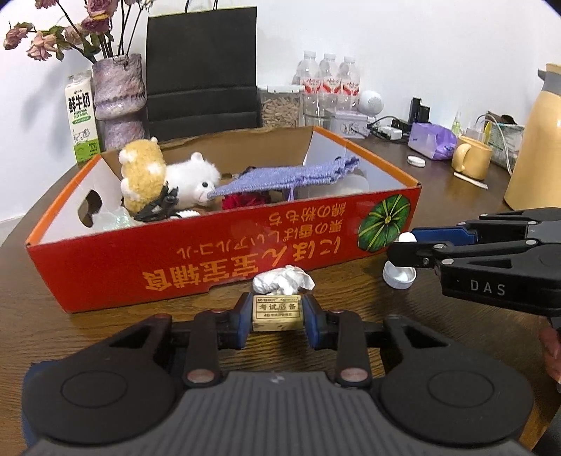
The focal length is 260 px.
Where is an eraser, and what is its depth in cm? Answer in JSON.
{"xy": [279, 312], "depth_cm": 15.0}
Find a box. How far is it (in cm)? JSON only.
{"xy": [90, 269], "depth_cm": 14.5}
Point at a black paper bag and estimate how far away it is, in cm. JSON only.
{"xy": [201, 79], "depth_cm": 49.5}
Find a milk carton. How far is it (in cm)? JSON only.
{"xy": [79, 92], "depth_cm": 42.2}
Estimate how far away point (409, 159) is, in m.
0.493
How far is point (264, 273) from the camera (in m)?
0.194
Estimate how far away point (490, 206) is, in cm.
35.8
